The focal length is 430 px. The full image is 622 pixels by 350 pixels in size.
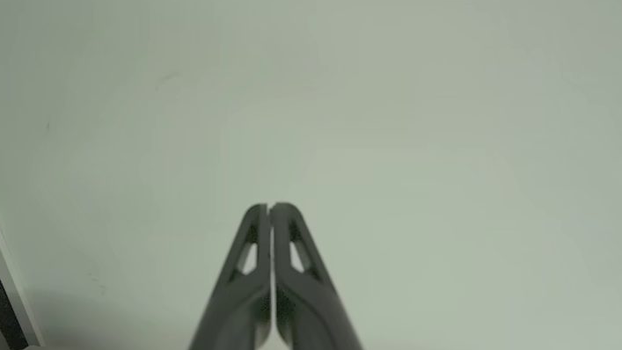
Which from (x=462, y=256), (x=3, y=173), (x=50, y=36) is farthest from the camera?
(x=462, y=256)

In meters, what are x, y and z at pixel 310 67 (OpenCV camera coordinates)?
(-0.002, -0.137, 0.550)

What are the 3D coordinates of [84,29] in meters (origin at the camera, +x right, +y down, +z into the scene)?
(-0.280, -0.181, 0.500)

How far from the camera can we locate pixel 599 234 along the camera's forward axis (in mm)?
709

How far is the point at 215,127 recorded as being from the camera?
58.1cm

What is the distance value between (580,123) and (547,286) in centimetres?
30.0

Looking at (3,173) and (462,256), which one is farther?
(462,256)

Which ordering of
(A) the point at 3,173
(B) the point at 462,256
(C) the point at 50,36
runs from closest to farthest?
(C) the point at 50,36 → (A) the point at 3,173 → (B) the point at 462,256

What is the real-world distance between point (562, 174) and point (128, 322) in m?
0.763

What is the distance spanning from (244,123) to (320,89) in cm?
11.2

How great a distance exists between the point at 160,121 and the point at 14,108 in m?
0.203

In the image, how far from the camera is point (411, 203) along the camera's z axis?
26.30 inches

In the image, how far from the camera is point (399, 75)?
566 mm

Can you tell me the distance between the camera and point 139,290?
726 millimetres

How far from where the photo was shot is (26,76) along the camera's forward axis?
522 millimetres

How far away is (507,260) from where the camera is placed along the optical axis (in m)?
0.733

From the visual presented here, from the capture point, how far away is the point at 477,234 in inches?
27.70

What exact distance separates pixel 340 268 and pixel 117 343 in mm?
467

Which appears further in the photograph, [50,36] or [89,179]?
[89,179]

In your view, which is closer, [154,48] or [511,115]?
[154,48]

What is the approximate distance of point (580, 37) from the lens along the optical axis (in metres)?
0.556

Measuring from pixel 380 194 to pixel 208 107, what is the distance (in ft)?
0.928

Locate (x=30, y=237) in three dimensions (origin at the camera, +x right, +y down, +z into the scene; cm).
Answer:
(-46.4, 10.4, 65.4)
